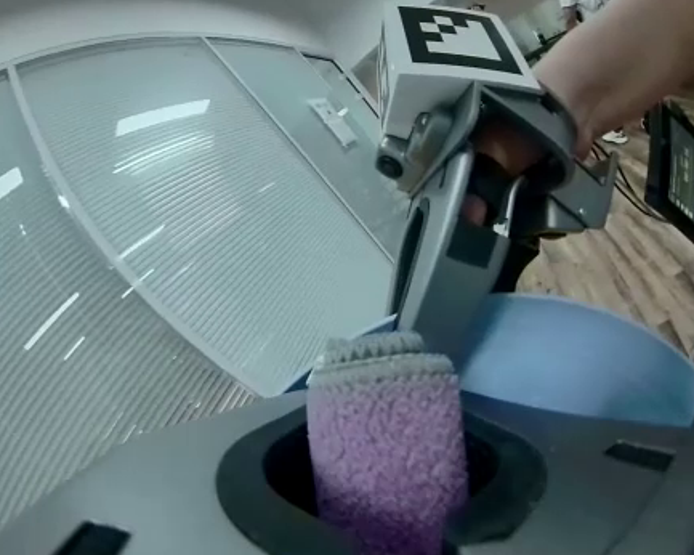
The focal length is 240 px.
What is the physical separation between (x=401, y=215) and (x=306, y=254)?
115.6cm

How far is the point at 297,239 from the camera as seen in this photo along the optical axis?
109.3 cm

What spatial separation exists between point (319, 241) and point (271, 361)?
2.013 feet

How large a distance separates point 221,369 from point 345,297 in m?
0.647

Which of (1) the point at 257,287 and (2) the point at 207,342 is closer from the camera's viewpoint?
(2) the point at 207,342

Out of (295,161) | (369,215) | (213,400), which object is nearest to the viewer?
(213,400)

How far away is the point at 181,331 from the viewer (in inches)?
25.45

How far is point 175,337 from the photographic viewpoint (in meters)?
0.642

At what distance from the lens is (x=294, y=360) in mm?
885

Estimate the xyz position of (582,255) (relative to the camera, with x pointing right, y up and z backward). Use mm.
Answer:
(1303, 105, -981)

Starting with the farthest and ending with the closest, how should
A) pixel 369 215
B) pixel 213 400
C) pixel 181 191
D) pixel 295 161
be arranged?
pixel 369 215 → pixel 295 161 → pixel 181 191 → pixel 213 400

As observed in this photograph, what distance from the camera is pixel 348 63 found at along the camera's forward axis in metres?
2.416

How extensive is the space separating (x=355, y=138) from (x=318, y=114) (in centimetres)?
39.9

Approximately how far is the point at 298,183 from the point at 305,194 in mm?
71

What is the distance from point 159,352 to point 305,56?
9.033ft

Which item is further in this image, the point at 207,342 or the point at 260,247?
the point at 260,247

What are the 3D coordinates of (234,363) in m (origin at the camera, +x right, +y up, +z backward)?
(-0.361, -0.275, -0.732)

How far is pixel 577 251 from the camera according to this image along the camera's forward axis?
3.373ft

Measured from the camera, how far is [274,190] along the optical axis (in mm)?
1091

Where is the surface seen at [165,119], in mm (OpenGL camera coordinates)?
(-766, 633, -771)

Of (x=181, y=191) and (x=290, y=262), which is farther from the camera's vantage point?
(x=290, y=262)

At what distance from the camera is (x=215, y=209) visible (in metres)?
0.853

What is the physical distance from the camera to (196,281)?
732 millimetres
